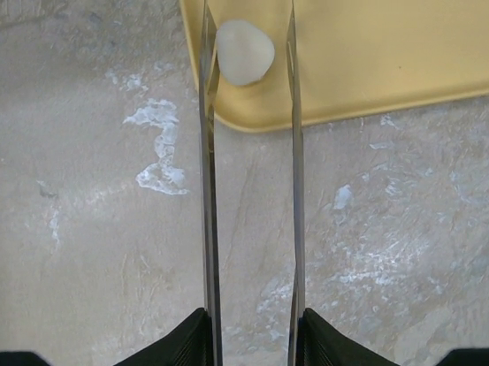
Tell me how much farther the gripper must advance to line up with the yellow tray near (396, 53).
Still 13.9 cm.
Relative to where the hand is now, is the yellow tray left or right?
Should be right.
